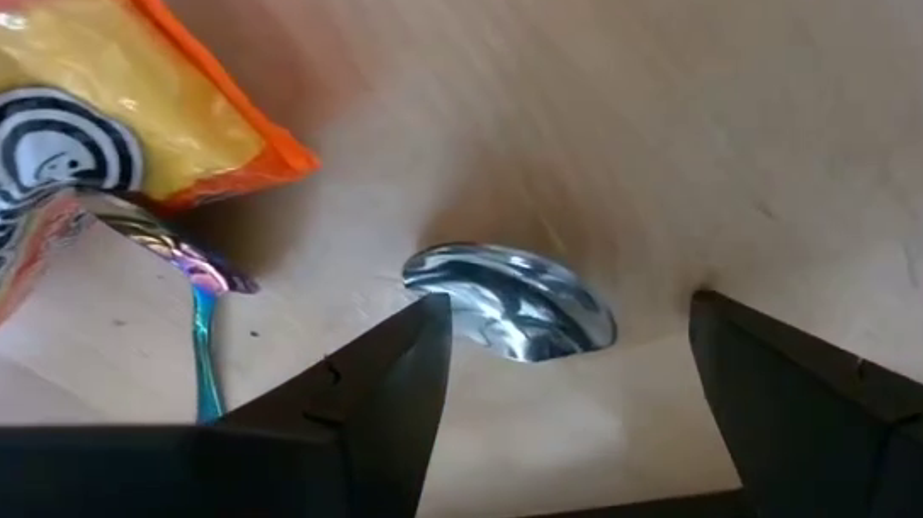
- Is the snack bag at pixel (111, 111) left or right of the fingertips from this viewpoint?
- Left.
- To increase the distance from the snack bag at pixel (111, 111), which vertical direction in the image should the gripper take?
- Down.
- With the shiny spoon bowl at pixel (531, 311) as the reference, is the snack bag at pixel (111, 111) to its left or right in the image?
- Left.
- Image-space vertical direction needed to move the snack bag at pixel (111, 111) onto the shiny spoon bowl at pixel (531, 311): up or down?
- Down.
